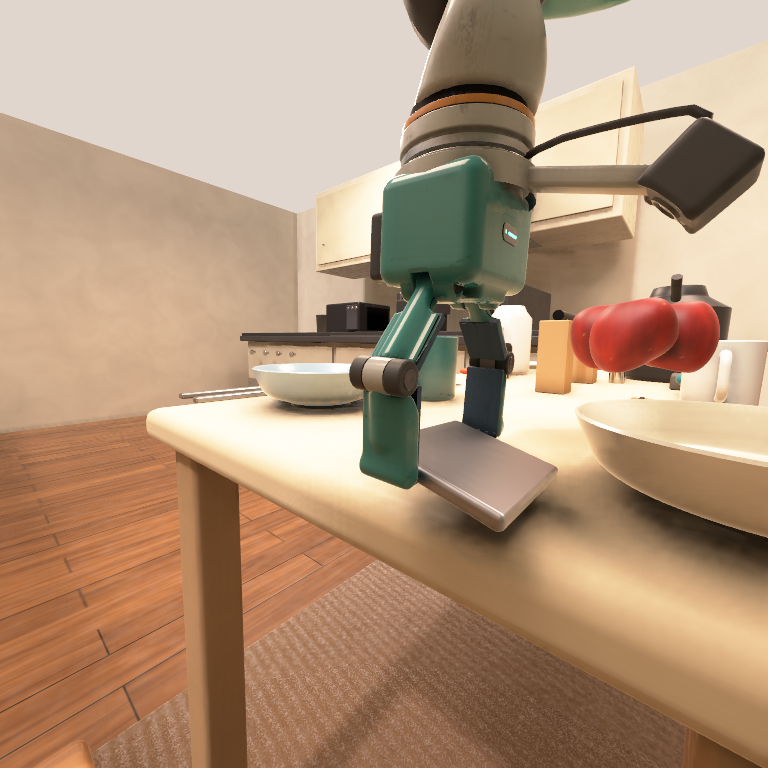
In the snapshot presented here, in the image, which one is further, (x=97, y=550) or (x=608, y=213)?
(x=608, y=213)

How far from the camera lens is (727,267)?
234.0 centimetres

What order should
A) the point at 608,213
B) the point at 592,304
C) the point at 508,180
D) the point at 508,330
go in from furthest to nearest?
the point at 592,304 > the point at 608,213 > the point at 508,330 > the point at 508,180

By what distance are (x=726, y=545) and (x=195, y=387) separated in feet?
15.890

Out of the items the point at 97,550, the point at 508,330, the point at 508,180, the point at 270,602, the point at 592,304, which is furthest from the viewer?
the point at 592,304

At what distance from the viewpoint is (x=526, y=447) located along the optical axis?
0.301 metres

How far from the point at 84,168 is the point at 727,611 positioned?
16.101 ft

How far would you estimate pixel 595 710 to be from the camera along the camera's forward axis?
812mm

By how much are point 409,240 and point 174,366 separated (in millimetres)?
4675

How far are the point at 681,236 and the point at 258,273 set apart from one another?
4.472 metres

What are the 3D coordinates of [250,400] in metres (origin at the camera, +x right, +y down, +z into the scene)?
(-0.193, 0.024, 0.514)

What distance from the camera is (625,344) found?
1.057ft

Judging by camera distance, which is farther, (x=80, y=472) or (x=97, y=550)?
(x=80, y=472)

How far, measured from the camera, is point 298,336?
3.388 m

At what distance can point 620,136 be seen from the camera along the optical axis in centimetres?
204.3

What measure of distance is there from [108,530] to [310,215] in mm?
4574

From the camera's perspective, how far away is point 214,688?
0.477 m

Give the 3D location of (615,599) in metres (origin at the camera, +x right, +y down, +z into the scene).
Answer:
(0.082, 0.077, 0.127)

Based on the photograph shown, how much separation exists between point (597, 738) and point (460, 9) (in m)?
1.167

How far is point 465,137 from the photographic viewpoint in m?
0.146

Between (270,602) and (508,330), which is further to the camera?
(270,602)

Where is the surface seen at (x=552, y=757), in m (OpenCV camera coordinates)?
(0.340, 0.754, 0.718)

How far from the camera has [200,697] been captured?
1.554 ft
